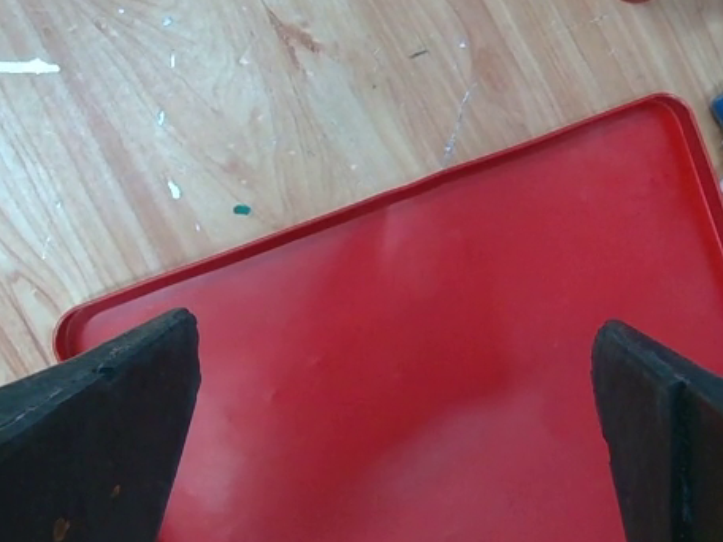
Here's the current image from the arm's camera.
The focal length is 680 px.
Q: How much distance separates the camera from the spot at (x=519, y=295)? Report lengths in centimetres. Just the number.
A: 25.9
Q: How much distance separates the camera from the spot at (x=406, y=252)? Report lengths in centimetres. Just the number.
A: 25.6
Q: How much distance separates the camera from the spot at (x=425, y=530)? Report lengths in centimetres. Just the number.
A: 26.2
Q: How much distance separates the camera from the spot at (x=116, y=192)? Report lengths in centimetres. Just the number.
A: 25.2
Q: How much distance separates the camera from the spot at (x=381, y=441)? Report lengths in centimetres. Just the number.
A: 25.9
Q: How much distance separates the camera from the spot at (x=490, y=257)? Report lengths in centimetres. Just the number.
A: 25.8
